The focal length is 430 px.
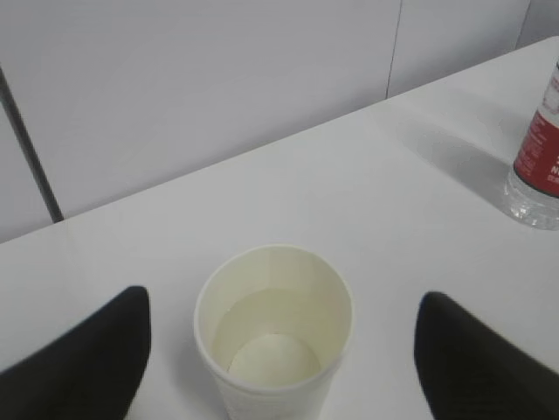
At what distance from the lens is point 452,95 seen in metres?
0.533

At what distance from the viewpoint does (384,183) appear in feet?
1.317

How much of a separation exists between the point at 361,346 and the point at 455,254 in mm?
116

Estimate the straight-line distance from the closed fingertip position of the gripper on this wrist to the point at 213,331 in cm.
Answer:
11.7

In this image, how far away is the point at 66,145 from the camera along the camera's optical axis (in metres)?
0.337

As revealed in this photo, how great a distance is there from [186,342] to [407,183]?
24.3cm

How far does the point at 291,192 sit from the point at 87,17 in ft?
0.680

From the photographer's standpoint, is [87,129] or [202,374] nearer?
[202,374]

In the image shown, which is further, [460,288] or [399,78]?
[399,78]

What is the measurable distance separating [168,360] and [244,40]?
0.269 meters

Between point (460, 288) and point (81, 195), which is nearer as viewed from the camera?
point (460, 288)

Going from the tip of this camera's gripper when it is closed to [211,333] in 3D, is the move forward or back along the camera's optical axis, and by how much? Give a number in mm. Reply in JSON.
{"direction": "forward", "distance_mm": 101}

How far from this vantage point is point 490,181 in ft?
1.329

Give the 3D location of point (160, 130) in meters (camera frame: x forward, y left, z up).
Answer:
(0.381, 0.105, 0.057)

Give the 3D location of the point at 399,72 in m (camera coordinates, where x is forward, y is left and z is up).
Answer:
(0.549, -0.152, 0.157)

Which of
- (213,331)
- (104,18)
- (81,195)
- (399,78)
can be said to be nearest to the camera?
(213,331)

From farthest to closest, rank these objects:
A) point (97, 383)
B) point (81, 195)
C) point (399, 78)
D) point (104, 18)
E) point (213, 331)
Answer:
point (399, 78)
point (81, 195)
point (104, 18)
point (213, 331)
point (97, 383)

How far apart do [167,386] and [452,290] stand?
20.1 centimetres

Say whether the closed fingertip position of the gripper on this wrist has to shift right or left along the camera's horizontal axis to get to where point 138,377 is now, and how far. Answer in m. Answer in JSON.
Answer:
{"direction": "left", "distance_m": 0.039}

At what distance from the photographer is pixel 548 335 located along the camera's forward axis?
28.0cm

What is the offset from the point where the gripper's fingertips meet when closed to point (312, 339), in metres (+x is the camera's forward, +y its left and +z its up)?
(0.143, -0.018, -0.056)

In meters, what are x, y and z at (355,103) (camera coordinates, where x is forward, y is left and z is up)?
(0.529, -0.094, 0.113)

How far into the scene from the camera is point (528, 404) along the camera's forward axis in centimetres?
7.1

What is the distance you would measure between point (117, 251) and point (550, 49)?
2.203 ft

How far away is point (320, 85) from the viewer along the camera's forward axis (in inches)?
18.60

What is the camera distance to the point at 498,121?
488mm

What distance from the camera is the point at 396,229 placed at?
13.94 inches
